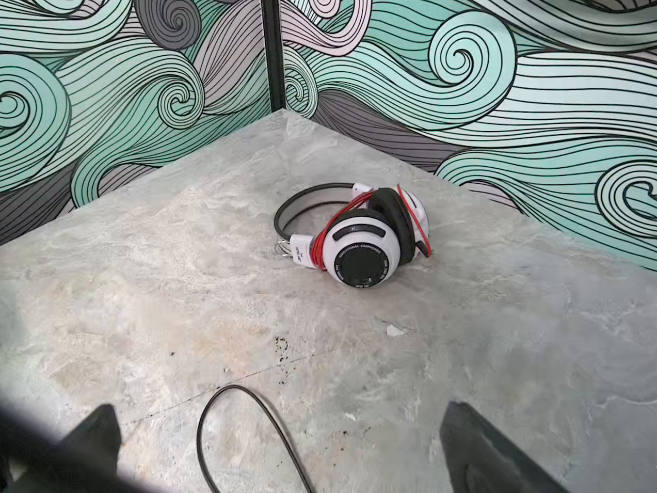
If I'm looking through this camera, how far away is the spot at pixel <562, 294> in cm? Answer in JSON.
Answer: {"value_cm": 49.8}
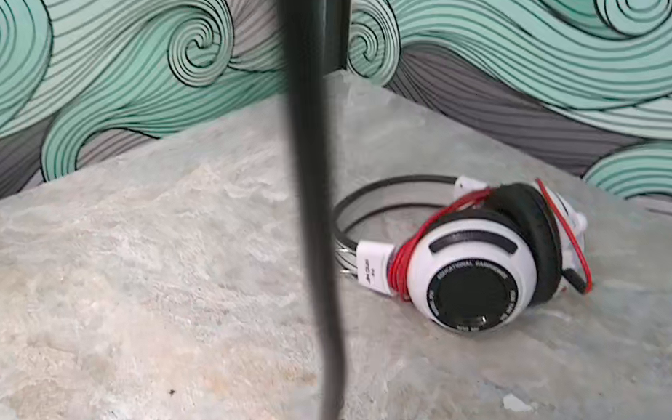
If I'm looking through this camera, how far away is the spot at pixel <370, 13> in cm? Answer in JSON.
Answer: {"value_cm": 85.5}
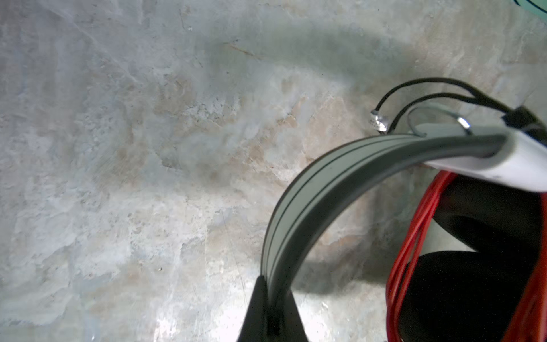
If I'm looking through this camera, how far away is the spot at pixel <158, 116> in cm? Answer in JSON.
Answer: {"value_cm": 14.4}
